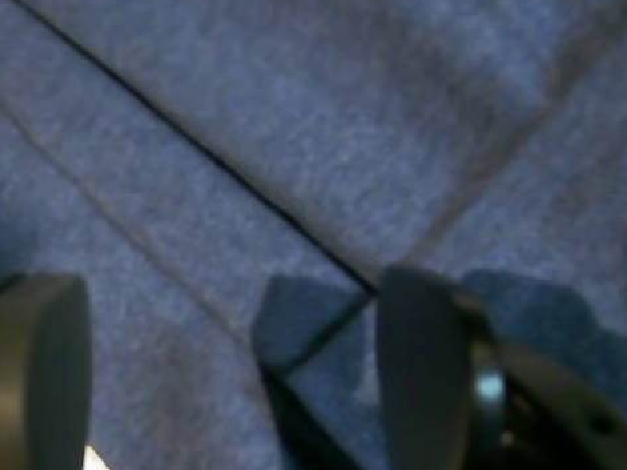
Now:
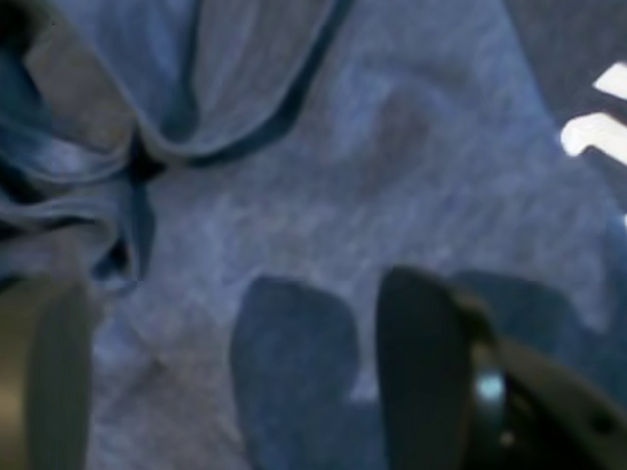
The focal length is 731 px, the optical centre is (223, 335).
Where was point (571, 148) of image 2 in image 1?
moved
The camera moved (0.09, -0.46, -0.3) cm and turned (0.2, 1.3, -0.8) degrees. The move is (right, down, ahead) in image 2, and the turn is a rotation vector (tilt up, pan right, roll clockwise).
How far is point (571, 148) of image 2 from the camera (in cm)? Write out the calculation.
Same point in image 1: it moved, so can't triangulate
Estimated depth ≈ 17.7 cm
